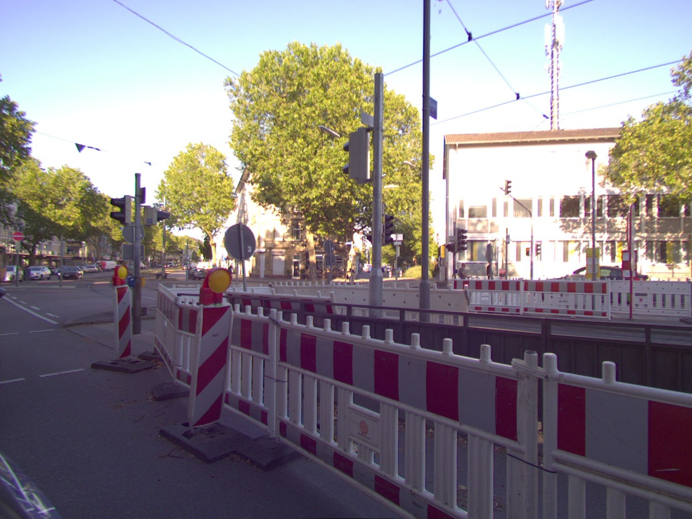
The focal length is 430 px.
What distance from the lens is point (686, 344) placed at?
839 cm

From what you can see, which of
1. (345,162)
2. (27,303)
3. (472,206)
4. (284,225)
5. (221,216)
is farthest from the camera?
(221,216)

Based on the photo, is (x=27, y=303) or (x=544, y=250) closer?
(x=27, y=303)

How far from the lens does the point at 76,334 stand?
9.22 metres

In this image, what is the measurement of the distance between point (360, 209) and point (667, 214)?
90.6 feet

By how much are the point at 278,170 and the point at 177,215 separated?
104 ft

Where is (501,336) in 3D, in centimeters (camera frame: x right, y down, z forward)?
(342, 163, 940)

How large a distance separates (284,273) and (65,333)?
43.9 meters

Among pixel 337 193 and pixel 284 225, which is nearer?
pixel 337 193

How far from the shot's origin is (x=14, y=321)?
38.6 ft

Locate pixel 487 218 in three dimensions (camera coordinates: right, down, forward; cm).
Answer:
(1233, -349, 3743)

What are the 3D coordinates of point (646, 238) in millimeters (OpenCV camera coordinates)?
(24570, -1709, 34830)

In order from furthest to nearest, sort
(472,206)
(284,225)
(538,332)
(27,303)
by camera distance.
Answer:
(284,225)
(472,206)
(27,303)
(538,332)

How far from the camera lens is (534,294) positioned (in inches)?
527

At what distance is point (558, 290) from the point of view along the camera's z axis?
1125 centimetres

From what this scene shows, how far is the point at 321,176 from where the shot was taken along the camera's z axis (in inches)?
1399

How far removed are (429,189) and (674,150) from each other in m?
29.5

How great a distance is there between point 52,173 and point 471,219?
199 feet

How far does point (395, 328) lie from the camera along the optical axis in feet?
34.6

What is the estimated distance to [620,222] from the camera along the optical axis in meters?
35.3

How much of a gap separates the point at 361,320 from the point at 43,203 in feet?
264

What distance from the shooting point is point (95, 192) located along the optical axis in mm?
72889

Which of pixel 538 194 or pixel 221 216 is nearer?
pixel 538 194
